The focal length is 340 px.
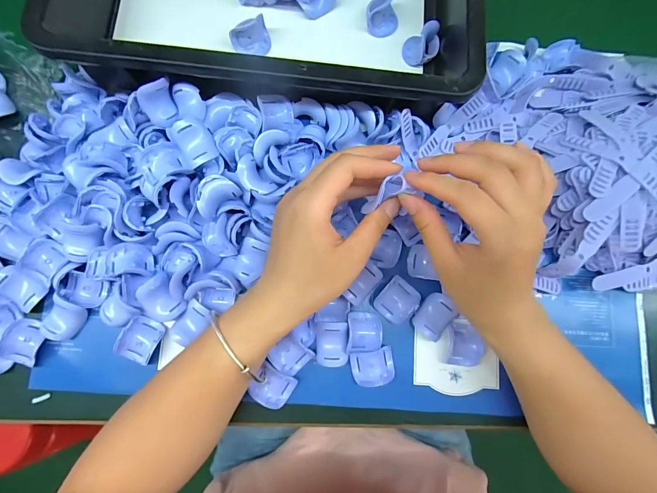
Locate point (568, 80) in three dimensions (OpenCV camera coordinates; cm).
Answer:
(23.9, -16.5, 34.2)

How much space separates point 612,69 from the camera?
32.5 centimetres

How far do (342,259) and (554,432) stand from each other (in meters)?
0.213

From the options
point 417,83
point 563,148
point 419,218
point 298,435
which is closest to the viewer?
point 419,218

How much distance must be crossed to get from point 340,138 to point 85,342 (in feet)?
0.981

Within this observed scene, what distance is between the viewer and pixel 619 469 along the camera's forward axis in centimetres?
24.6

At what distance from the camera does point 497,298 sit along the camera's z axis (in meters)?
0.225

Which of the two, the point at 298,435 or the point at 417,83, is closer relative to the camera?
the point at 417,83

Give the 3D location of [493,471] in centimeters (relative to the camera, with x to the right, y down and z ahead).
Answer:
(50.2, 68.5, 104.7)

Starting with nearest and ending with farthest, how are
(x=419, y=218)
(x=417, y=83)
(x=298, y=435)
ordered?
1. (x=419, y=218)
2. (x=417, y=83)
3. (x=298, y=435)

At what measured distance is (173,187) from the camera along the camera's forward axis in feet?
0.962

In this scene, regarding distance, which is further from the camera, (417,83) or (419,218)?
(417,83)

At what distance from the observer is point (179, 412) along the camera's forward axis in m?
0.249

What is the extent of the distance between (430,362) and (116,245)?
0.297m

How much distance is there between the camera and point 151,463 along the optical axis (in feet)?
0.781

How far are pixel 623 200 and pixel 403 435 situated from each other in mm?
326

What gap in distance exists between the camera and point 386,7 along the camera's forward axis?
340 millimetres

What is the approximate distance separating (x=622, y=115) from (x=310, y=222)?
0.304m

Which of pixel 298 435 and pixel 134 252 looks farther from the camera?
pixel 298 435

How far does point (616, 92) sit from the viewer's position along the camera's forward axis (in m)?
0.326

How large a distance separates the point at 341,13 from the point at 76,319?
39.1 cm

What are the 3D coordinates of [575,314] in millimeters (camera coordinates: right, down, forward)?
(237, 65, 329)

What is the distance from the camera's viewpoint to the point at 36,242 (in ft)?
0.979
